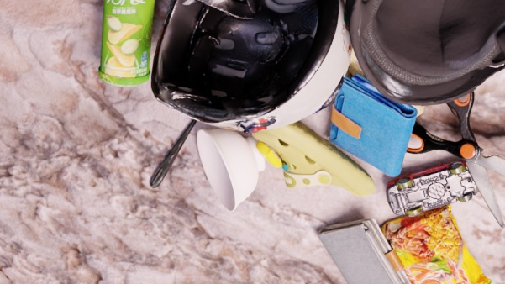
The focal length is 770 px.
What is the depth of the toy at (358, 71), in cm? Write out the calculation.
Edge pixels: (349, 58), (419, 115)
Real span parallel to the image plane ~ 11.5 cm
Span in pixels = sqrt((419 - 349)**2 + (115 - 58)**2) = 90 px
Depth = focal length * real span / span in pixels = 770 * 11.5 / 90 = 98.4 cm
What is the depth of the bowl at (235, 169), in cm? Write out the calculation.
Edge pixels: (229, 130), (230, 210)
Real span parallel to the image plane ~ 10.9 cm
Span in pixels = sqrt((230 - 229)**2 + (210 - 130)**2) = 80 px
Depth = focal length * real span / span in pixels = 770 * 10.9 / 80 = 104.9 cm
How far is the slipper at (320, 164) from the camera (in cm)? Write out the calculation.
Edge pixels: (269, 130), (360, 197)
Real span parallel to the image plane ~ 14.8 cm
Span in pixels = sqrt((360 - 269)**2 + (197 - 130)**2) = 113 px
Depth = focal length * real span / span in pixels = 770 * 14.8 / 113 = 100.8 cm
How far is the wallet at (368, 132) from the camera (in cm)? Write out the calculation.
Edge pixels: (333, 101), (408, 144)
Real span parallel to the image plane ~ 10.8 cm
Span in pixels = sqrt((408 - 333)**2 + (144 - 101)**2) = 86 px
Depth = focal length * real span / span in pixels = 770 * 10.8 / 86 = 96.7 cm
